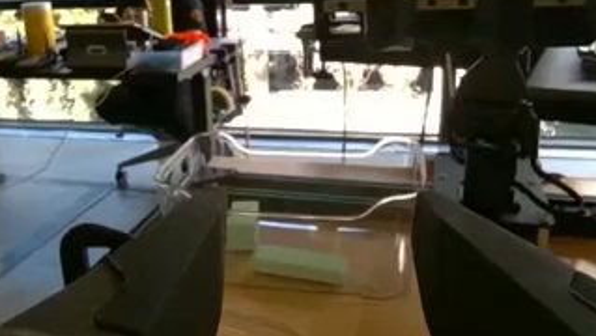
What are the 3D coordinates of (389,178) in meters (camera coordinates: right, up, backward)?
(0.116, -0.011, -0.791)

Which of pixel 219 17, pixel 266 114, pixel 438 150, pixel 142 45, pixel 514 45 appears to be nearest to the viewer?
pixel 514 45

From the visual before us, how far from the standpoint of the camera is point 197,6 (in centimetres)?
270.2

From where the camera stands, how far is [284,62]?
3410mm

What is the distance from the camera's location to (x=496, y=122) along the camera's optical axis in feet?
2.154

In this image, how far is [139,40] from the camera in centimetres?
210.8

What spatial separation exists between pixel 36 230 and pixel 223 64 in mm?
1105

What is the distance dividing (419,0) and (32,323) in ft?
1.316

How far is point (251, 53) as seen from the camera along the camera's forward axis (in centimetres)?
342.3

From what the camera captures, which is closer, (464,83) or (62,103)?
(464,83)

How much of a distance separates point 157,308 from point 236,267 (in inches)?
23.09

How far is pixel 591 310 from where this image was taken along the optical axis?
0.067 meters

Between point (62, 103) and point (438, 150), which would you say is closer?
point (438, 150)

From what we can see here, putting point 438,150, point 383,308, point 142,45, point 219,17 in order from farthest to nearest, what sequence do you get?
point 219,17 > point 142,45 > point 438,150 > point 383,308

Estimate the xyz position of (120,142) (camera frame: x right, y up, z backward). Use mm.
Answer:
(-1093, 157, -3651)

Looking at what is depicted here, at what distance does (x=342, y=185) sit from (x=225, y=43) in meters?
1.886

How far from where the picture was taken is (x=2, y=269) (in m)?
2.304

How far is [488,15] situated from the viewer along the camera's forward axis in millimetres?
412

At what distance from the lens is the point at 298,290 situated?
0.601 meters

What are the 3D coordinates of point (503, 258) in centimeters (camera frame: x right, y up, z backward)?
(2.6, -1.1, -7.9)

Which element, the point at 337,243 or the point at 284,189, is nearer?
the point at 337,243

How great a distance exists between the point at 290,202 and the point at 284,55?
8.872 ft

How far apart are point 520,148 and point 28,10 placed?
2.107 meters
